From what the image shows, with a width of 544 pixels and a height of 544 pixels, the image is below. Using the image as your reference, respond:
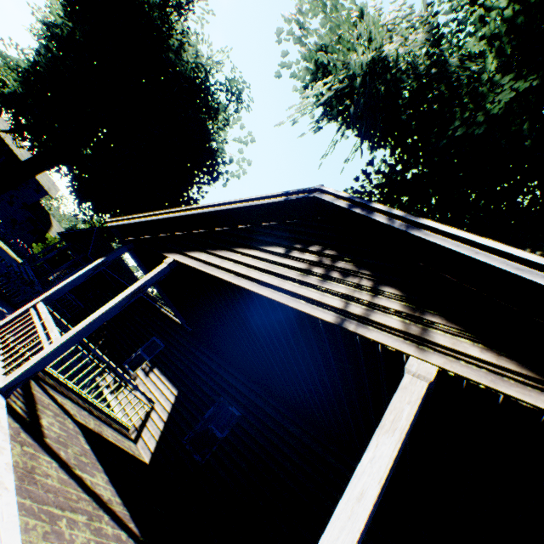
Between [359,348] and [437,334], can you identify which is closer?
[437,334]

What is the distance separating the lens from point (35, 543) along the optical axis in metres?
2.78

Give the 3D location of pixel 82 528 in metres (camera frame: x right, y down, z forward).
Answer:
(-2.45, 3.30, 3.50)

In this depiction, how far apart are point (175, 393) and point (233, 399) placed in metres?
2.27

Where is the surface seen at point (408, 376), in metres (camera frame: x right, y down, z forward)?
(1.25, 0.96, 2.48)

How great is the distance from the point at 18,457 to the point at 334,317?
4508 mm

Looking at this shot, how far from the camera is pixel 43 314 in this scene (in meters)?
5.80

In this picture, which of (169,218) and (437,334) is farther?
(169,218)

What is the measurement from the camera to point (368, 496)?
1938 mm

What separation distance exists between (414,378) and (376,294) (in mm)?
1120

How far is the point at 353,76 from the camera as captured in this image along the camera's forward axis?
5414 millimetres

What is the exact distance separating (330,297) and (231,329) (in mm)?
3419

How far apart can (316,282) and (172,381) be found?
8169 millimetres

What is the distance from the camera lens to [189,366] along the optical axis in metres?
10.0

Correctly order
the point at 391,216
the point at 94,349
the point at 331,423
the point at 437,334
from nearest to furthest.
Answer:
1. the point at 437,334
2. the point at 391,216
3. the point at 331,423
4. the point at 94,349

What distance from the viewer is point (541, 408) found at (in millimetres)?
2016

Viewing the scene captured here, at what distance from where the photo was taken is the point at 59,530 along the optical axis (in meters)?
3.16

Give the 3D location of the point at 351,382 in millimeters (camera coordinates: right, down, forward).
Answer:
(1125, 1558, 3850)

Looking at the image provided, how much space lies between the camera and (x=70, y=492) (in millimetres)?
3891

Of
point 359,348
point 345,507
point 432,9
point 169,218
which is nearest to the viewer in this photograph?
point 345,507

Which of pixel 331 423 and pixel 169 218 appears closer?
pixel 331 423

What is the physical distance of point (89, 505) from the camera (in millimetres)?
4012

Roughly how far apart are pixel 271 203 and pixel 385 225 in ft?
7.78
